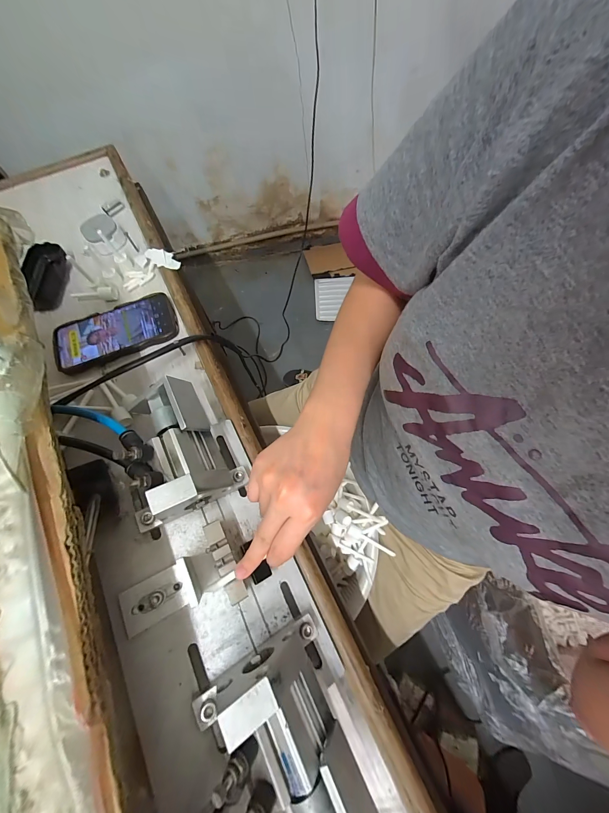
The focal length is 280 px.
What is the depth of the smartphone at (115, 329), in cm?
40.3
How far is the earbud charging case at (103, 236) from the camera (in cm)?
45.0
